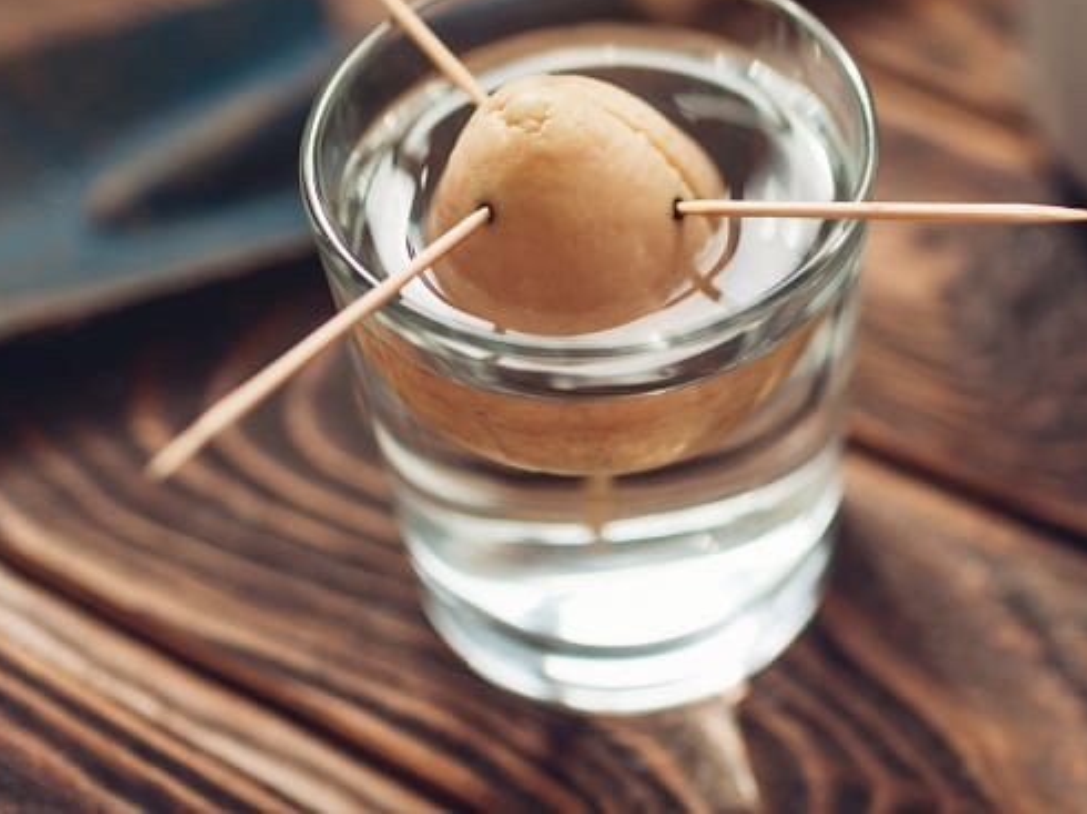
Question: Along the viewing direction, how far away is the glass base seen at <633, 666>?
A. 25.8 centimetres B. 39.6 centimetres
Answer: B.

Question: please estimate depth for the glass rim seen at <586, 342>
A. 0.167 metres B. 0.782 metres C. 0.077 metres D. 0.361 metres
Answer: D.

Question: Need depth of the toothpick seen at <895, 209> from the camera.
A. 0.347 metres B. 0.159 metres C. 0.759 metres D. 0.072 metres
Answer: A.

